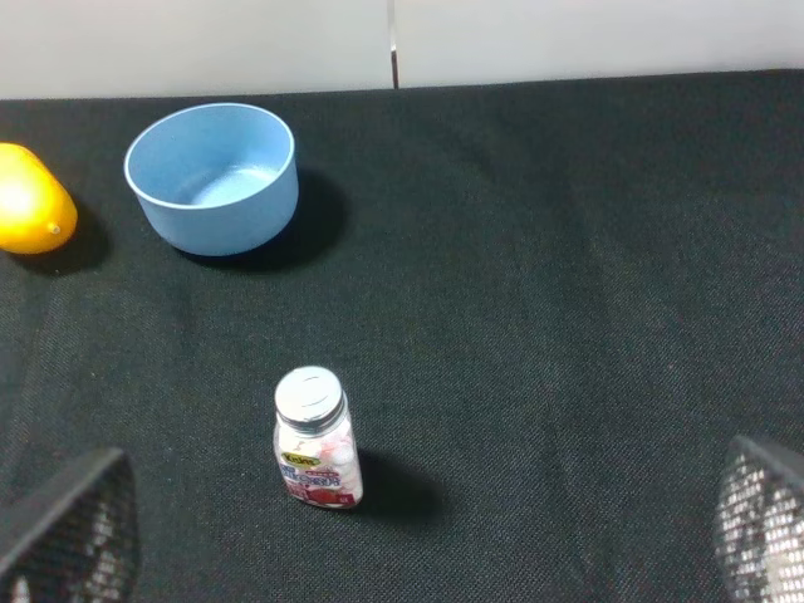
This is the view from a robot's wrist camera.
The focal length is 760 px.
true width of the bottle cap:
1.2 inches
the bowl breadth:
4.1 inches
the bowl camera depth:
21.8 inches
